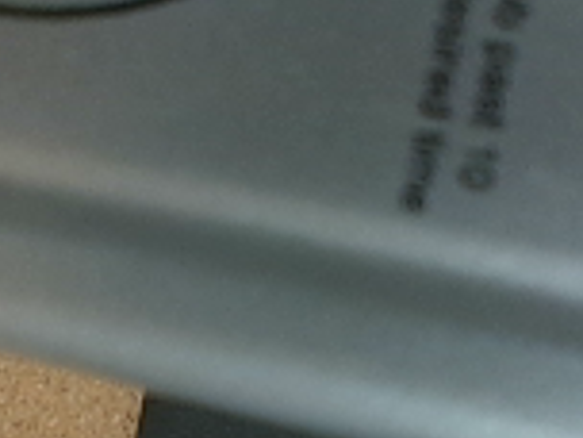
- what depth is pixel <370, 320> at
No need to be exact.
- about 6 cm
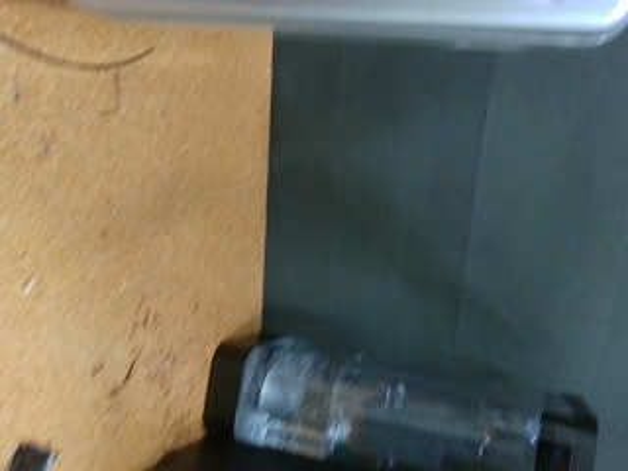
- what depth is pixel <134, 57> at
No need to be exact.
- about 35 cm
